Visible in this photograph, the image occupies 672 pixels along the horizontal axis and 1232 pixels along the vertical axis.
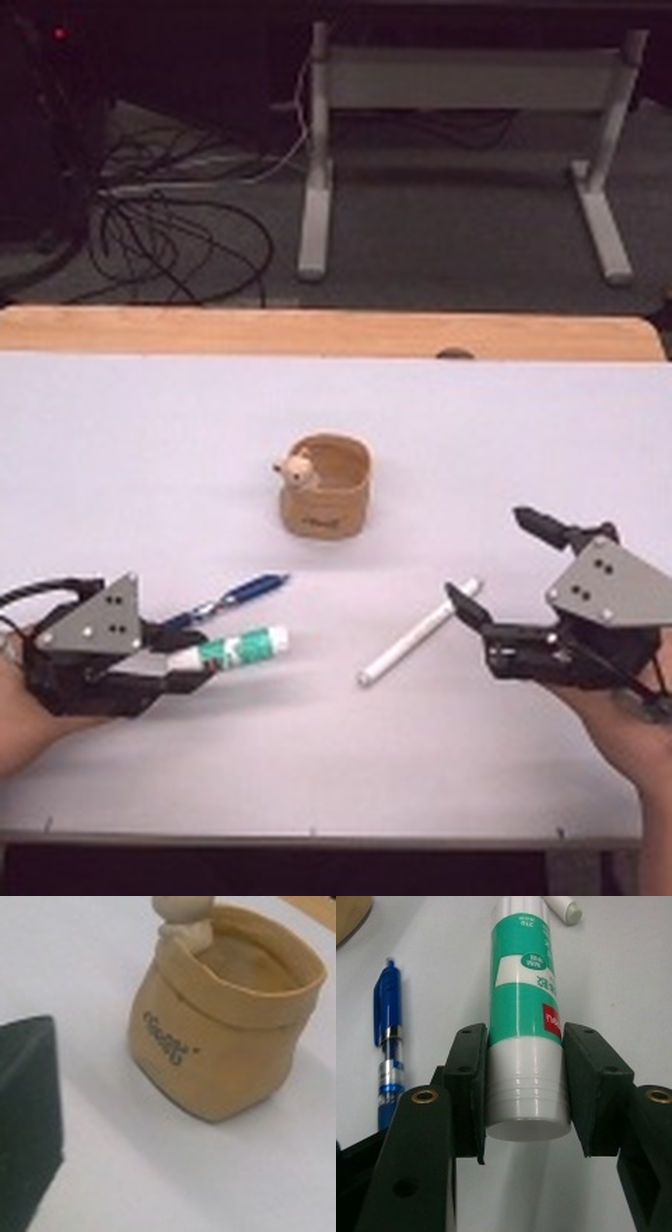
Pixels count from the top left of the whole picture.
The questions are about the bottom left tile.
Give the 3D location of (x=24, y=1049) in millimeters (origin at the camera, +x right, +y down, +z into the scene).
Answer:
(-18, -2, 82)

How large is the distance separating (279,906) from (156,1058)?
0.258m

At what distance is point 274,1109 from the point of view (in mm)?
315

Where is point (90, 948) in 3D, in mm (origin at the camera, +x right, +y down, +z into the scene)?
(-48, -73, 395)

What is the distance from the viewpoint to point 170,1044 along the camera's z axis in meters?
0.283

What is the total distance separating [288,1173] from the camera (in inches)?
11.20

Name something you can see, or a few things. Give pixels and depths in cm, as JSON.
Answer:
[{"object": "cup", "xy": [228, 1023], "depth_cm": 25.9}]

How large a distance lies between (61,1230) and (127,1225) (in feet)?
0.082

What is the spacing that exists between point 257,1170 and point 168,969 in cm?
9.8

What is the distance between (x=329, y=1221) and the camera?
0.268 metres

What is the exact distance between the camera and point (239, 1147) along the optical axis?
29.1 centimetres

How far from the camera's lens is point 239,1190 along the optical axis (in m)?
0.272

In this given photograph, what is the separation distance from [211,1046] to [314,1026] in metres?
0.131

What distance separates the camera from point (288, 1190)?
27.7 cm

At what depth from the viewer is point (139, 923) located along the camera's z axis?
431 mm
